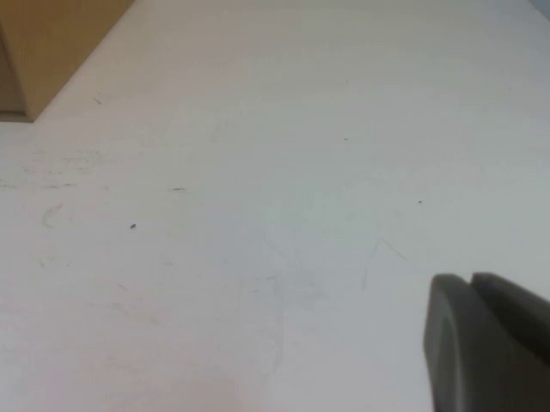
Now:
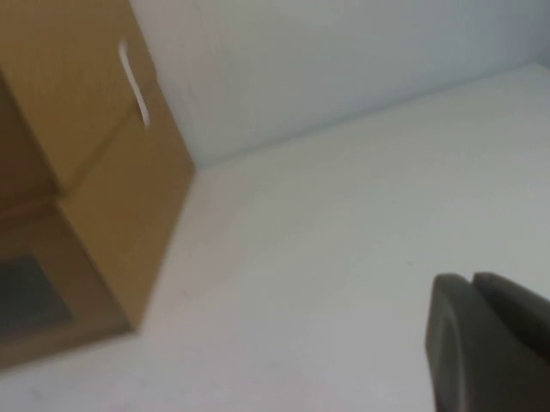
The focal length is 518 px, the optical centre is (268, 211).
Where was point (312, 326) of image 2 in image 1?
[236, 181]
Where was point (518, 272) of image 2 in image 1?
[451, 180]
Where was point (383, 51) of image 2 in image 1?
out of view
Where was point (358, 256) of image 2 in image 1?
[300, 127]
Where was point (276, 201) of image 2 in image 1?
[226, 50]
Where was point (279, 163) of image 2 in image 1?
[239, 13]
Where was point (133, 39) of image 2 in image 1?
out of view
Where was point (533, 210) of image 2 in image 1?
[480, 129]
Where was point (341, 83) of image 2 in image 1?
out of view
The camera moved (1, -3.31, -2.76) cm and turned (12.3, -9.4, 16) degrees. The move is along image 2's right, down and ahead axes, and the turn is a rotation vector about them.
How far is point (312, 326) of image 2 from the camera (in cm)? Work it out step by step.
In image 1: (236, 181)
Lens distortion: small
Corrected for the turn = (236, 181) rotated by (-12.3, 9.4, -16) degrees = (329, 290)
Parallax in y = 290 - 326 = -36 px
Pixels from centre = 290 - 211 = 79 px
Depth = (focal length × move down - pixels from centre × move ahead) / parallax = (518 × (-3.31) - 79 × (-2.76)) / (-36) = (-1714.58 - (-218.04)) / (-36) = -1496.54 / (-36) = 41.6 cm
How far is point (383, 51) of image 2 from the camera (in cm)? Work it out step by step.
In image 1: out of view, so can't triangulate
Depth ≈ 71.8 cm
